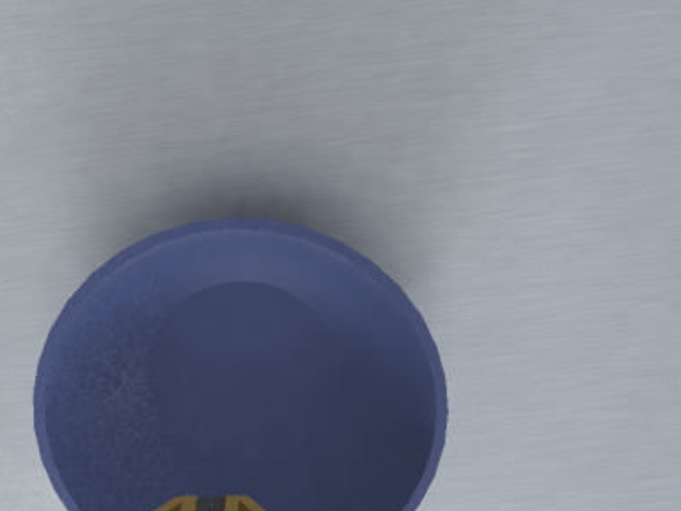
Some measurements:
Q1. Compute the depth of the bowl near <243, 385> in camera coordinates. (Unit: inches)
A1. 10.2

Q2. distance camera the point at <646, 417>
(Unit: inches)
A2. 10.9

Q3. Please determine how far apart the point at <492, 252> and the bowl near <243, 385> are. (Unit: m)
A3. 0.081

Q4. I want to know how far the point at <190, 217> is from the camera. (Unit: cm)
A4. 25.0

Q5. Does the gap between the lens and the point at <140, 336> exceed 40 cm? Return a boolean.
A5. False

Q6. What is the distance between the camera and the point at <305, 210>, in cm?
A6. 25.2

